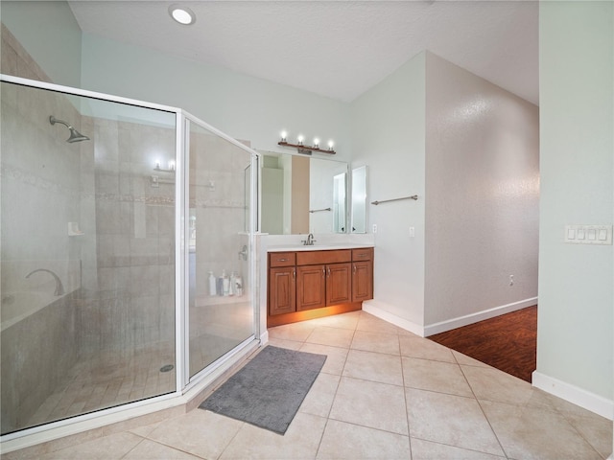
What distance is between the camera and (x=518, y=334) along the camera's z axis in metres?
2.48

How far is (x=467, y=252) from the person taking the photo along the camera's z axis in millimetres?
2721

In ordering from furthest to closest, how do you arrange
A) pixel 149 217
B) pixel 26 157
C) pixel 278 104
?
pixel 278 104, pixel 149 217, pixel 26 157

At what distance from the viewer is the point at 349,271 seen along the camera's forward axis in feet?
9.65

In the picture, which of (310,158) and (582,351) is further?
(310,158)

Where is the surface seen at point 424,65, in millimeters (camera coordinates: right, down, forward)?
(1144, -1602, 2434)

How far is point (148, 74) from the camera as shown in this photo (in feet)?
8.11

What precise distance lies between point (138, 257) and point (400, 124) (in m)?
2.81

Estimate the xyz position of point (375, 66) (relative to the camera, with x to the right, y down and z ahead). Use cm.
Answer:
(75, -178, 272)

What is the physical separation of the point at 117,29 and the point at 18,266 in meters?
2.17

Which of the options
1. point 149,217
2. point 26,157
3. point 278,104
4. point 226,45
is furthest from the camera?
point 278,104

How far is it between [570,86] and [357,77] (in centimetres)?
196

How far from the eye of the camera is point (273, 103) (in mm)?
3045

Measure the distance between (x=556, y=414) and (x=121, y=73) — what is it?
419 cm

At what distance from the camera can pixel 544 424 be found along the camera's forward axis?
1354 millimetres

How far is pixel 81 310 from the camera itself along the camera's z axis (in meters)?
1.76

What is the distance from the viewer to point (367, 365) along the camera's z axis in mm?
1943

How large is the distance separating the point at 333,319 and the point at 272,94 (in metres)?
2.79

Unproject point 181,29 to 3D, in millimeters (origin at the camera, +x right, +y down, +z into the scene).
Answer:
(-1108, -1778, 2211)

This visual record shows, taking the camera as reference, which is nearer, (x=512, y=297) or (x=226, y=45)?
(x=226, y=45)

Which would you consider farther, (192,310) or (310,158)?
(310,158)

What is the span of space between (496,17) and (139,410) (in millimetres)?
3732

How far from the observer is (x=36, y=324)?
4.66 ft
